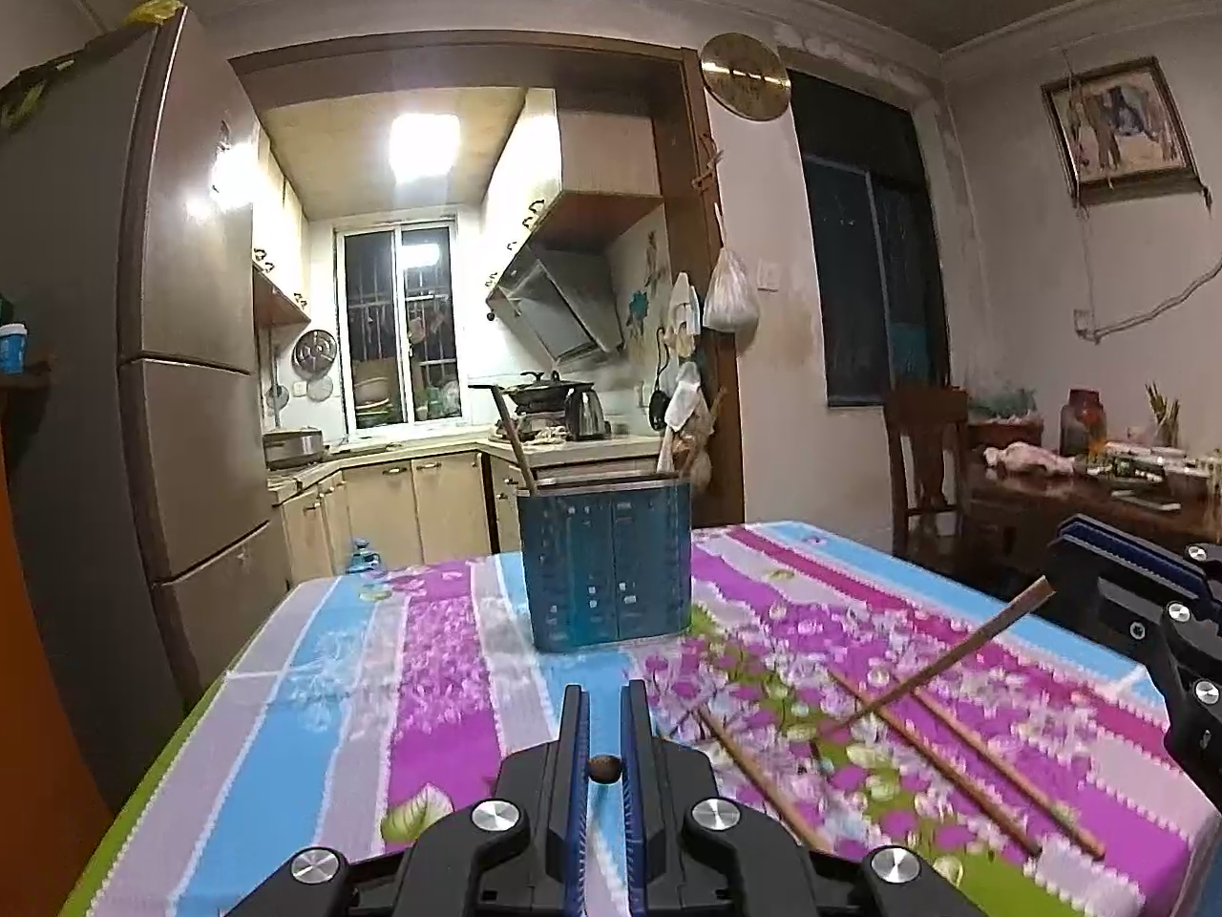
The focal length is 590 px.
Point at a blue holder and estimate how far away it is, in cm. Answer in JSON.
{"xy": [605, 565], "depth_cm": 49.9}
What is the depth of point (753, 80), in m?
1.478
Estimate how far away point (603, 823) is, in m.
0.292
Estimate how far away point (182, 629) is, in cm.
75.3
